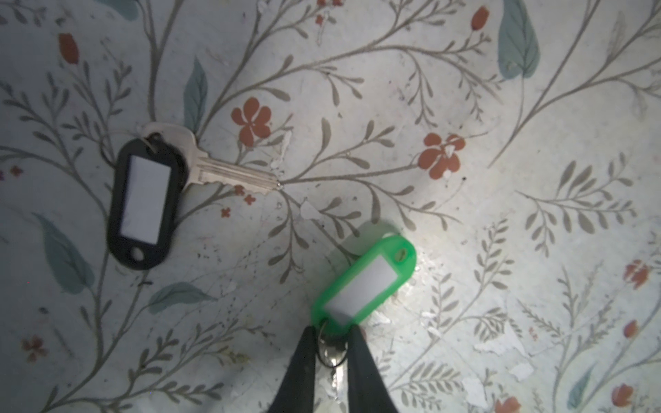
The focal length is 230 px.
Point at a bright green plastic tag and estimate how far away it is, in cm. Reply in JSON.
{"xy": [382, 270], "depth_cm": 9.1}
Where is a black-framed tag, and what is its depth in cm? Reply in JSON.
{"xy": [150, 168], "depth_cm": 8.5}
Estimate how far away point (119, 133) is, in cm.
8.8
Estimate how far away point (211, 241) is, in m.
0.094
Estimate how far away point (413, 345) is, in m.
0.103
